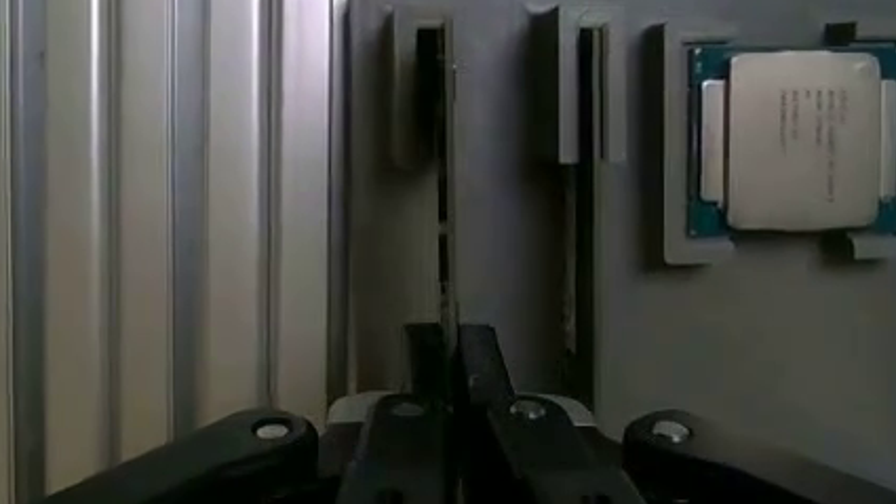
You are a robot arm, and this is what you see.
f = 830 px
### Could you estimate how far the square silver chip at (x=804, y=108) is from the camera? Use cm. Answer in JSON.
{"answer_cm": 19.2}

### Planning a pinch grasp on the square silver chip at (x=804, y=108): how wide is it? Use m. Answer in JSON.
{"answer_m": 0.037}

